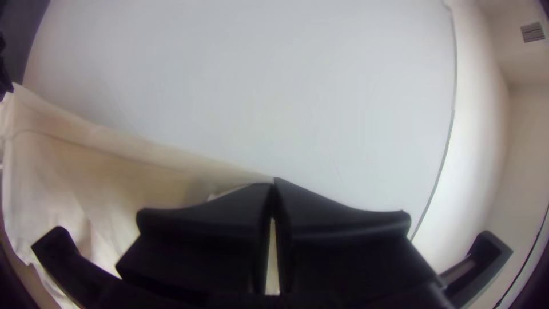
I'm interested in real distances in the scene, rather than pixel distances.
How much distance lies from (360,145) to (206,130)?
414 millimetres

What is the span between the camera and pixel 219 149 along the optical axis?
0.477 metres

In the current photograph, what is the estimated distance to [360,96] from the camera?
49.4 centimetres

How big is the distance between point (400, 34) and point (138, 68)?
0.745m

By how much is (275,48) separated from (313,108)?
0.581ft

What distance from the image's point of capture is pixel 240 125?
1.568 ft

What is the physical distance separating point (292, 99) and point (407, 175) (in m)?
0.464

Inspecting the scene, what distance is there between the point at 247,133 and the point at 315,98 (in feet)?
0.628

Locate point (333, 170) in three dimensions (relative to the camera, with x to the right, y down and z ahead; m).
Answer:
(0.160, 0.107, 0.513)

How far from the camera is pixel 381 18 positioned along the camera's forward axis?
419mm

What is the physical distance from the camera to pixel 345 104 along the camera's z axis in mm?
496

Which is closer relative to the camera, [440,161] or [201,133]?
[201,133]

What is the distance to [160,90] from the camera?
1.452ft

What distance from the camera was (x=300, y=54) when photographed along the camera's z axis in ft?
1.505

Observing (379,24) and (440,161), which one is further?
(440,161)

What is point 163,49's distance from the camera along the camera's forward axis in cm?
43.0

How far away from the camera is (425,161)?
1.776 feet

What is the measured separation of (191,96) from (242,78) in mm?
135

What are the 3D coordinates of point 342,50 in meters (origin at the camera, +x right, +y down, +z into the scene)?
(0.172, -0.208, 0.454)

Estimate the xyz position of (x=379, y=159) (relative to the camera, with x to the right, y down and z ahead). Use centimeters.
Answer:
(31.1, 8.4, 52.3)

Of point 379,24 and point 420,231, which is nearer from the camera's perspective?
point 379,24
